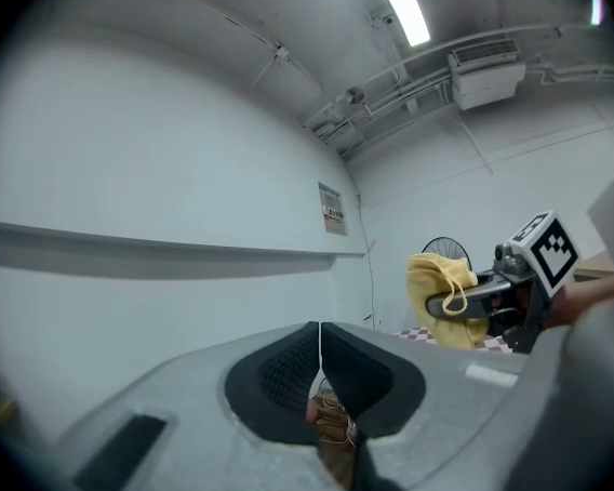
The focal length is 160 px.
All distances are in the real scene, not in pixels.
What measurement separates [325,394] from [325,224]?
59.98 inches

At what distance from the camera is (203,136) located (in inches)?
31.15

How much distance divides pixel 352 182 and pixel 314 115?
1104 millimetres

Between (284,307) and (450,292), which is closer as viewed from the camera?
(450,292)

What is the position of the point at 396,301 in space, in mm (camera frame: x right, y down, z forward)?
(1100, 702, 1795)

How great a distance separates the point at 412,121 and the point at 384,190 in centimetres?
106.8

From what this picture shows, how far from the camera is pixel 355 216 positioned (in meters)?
2.063

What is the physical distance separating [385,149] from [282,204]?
5.991ft

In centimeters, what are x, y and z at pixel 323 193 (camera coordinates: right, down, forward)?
(17.4, -55.8, 166.8)

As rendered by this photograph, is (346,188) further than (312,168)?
Yes

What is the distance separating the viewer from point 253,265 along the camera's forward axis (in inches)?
43.16

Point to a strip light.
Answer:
(401, 8)

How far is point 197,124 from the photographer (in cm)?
76.0

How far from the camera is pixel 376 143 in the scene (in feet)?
6.638

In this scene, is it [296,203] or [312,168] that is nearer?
[296,203]

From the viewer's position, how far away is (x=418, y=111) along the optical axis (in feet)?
4.947

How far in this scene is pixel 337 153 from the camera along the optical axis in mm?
2194

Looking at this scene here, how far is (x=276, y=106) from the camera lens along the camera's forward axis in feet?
4.450
